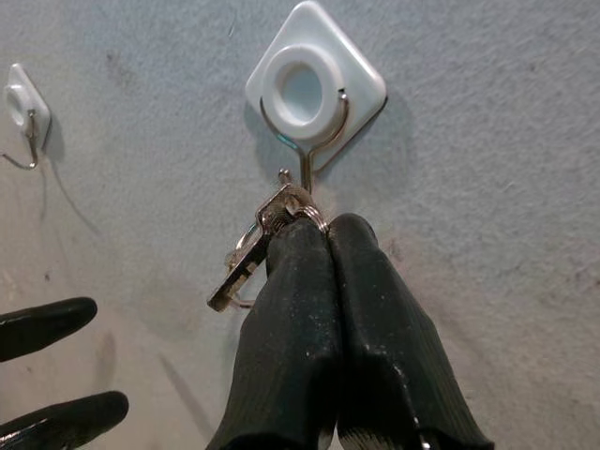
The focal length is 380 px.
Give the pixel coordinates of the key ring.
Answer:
[292,201]

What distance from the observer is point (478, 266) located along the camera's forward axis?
11.6 cm

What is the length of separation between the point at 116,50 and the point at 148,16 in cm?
3.4

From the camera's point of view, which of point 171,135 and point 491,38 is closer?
point 491,38

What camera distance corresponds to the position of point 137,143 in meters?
0.206

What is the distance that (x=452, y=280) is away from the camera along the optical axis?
12.2 centimetres

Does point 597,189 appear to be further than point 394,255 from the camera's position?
No

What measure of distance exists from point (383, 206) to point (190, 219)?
111 mm

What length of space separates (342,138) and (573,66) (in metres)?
0.063

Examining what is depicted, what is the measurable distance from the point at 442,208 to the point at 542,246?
0.028 m

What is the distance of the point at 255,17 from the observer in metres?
0.133

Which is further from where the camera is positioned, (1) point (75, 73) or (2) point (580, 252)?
(1) point (75, 73)

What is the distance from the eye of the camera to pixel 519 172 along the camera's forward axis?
0.330ft

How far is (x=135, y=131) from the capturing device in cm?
20.3

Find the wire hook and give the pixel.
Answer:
(305, 168)

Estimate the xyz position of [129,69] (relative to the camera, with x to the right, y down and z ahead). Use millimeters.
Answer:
(-84, -75, 188)

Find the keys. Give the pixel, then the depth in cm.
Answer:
(246, 267), 11.3 cm

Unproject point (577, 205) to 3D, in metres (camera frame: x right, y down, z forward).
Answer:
(0.070, -0.004, 0.095)

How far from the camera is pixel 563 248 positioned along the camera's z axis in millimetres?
101

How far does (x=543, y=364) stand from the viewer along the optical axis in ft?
0.373
